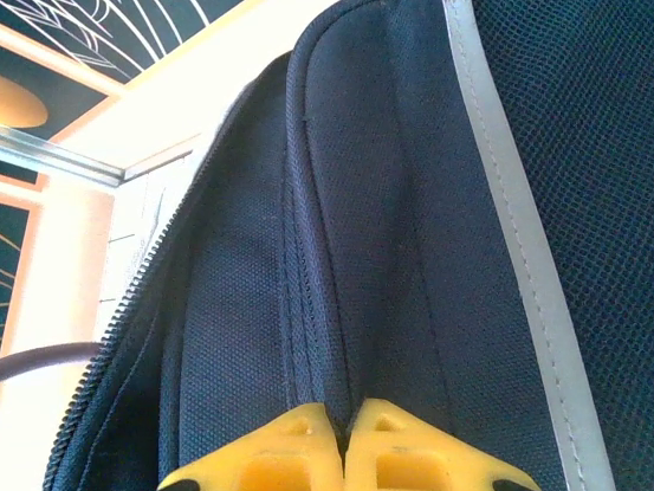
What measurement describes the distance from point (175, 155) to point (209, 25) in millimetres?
260

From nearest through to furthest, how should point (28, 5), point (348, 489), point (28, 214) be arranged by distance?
point (348, 489) → point (28, 5) → point (28, 214)

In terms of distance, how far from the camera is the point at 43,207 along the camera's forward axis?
76.8 centimetres

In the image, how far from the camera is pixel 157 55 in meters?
0.528

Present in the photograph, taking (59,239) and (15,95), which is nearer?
(15,95)

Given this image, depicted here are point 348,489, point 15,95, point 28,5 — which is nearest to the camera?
point 348,489

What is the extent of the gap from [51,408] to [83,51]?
532 millimetres

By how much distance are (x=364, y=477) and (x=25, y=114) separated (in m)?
0.782

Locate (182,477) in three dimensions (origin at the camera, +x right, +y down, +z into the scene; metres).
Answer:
(-0.020, 0.032, 0.064)

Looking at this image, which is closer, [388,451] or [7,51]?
[388,451]

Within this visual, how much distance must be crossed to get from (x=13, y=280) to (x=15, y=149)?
0.203 m

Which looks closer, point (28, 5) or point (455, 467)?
point (455, 467)

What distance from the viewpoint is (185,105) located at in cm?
62.1

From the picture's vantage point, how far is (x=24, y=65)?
22.05 inches

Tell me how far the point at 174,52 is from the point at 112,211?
1.249ft

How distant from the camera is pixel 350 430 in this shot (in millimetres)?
77

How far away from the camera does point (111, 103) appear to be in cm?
62.7

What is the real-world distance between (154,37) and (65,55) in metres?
0.121

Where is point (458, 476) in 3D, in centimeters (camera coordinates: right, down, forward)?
(1.8, 3.2, 6.3)

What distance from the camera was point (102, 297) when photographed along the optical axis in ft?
2.479

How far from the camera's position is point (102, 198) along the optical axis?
2.750ft

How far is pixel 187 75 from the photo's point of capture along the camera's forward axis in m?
0.556

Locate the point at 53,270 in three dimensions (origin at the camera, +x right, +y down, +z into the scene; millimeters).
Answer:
(-446, 41, 762)
